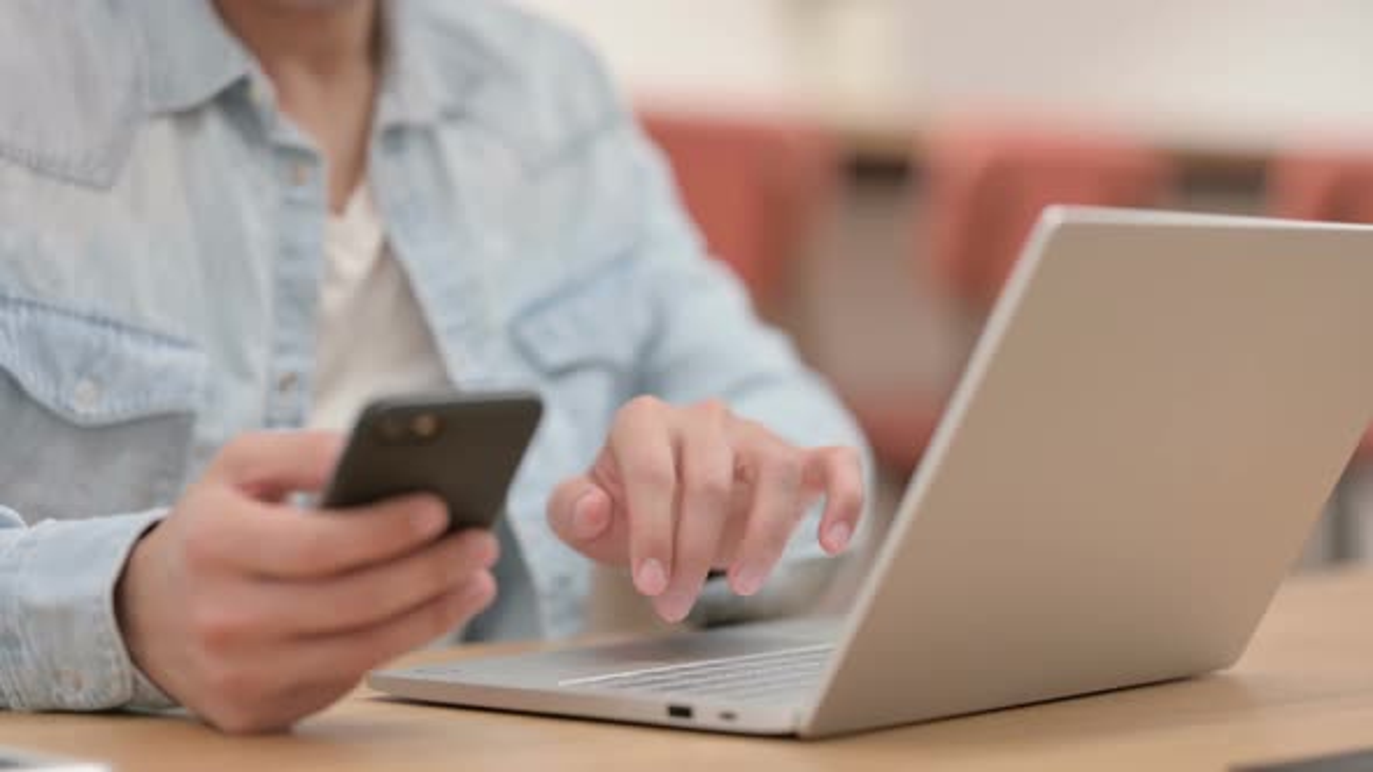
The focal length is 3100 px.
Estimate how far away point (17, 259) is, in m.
1.636
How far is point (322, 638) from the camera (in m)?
1.145
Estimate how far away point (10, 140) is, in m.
1.647
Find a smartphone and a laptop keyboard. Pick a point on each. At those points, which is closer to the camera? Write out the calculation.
Smartphone: at (438, 452), depth ≈ 109.1 cm
Laptop keyboard: at (722, 675), depth ≈ 130.5 cm
Comparison: 109.1 < 130.5
Closer to the camera: smartphone
